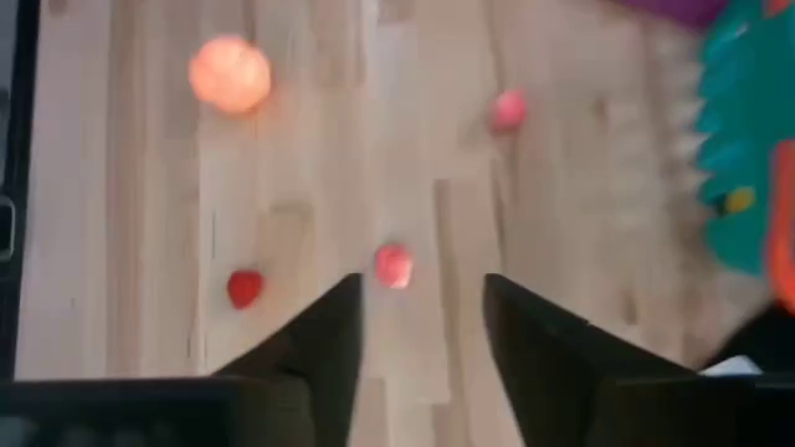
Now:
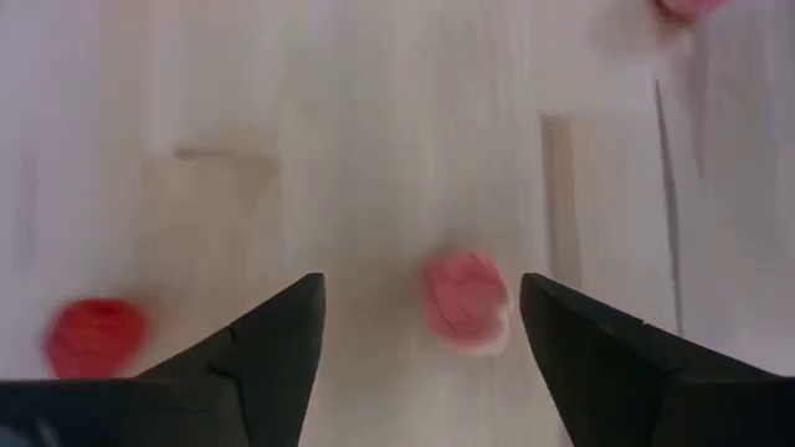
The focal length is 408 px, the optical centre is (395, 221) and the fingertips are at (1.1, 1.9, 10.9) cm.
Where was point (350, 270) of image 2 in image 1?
[347, 256]
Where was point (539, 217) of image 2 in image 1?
[432, 227]
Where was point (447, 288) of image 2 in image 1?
[383, 259]
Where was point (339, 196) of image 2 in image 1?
[341, 223]
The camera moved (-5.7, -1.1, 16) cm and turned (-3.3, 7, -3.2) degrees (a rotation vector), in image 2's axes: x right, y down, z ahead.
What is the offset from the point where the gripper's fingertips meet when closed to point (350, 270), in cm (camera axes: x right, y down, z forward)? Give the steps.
Match in image 1: (347, 256)
Lens distortion: small
With the camera's turn undone = (347, 256) rotated by (3.3, -7, 3.2) degrees = (294, 229)
Shift in x = 294 − 350 = -56 px
Pixels from centre = 294 − 395 = -101 px
Depth = (focal length × move right − pixels from centre × move ahead) / shift = (408 × (-5.7) − (-101) × 16) / (-56) = (-2325.6 − (-1616)) / (-56) = -709.6 / (-56) = 12.7 cm
Right of the camera = (x − centre x) × depth / focal length = (350 − 395) × 12.7 / 408 = -1.4 cm
Down from the camera = (y − centre y) × depth / focal length = (270 − 221) × 12.7 / 408 = 1.5 cm
From the fingertips = (right, down, depth) − fingertips = (-1.4, 1.5, 12.7) − (1.1, 1.9, 10.9) = (-2.5, -0.4, 1.8) cm
Would the fingertips close on that exact spot? no
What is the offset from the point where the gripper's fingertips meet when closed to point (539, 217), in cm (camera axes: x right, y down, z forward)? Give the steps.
Match in image 1: (432, 227)
Lens distortion: small
With the camera's turn undone = (432, 227) rotated by (3.3, -7, 3.2) degrees = (382, 204)
Shift in x = 382 − 539 = -157 px
Pixels from centre = 382 − 395 = -13 px
Depth = (focal length × move right − pixels from centre × move ahead) / shift = (408 × (-5.7) − (-13) × 16) / (-157) = (-2325.6 − (-208)) / (-157) = -2117.6 / (-157) = 13.5 cm
Right of the camera = (x − centre x) × depth / focal length = (539 − 395) × 13.5 / 408 = 4.8 cm
Down from the camera = (y − centre y) × depth / focal length = (217 − 221) × 13.5 / 408 = -0.1 cm
From the fingertips = (right, down, depth) − fingertips = (4.8, -0.1, 13.5) − (1.1, 1.9, 10.9) = (3.7, -2.0, 2.6) cm
Would the fingertips close on that exact spot? no
